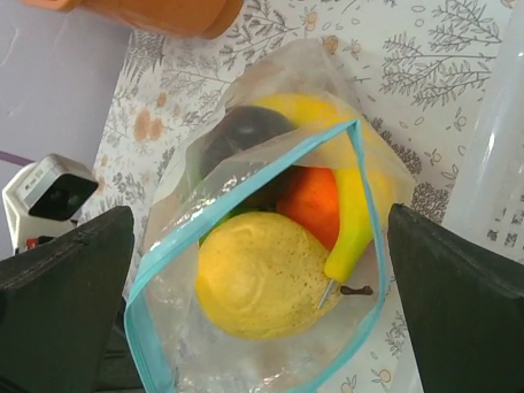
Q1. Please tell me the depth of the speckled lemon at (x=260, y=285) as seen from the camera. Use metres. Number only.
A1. 0.238

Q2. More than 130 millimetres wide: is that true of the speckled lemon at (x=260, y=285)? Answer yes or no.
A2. No.

